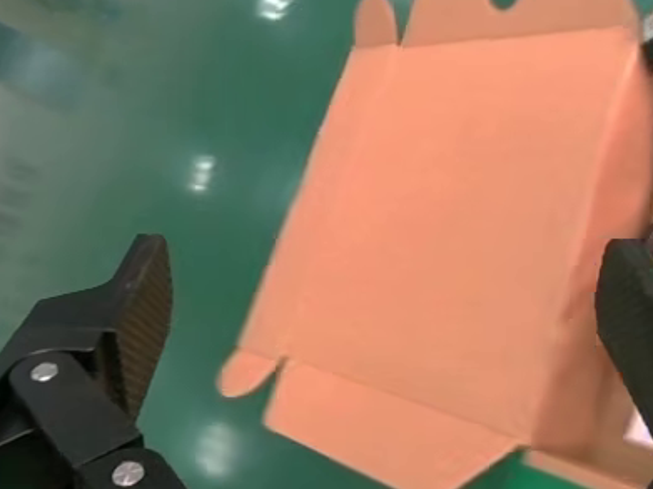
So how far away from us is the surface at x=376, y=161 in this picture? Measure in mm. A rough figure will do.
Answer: 429 millimetres.
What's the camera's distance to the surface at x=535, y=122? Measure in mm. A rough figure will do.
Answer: 359 millimetres.
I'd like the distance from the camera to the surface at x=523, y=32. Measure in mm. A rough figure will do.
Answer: 386 millimetres.
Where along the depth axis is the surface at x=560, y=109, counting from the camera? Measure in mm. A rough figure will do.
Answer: 351 millimetres.
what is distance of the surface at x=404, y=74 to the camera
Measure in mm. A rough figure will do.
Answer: 439 millimetres.
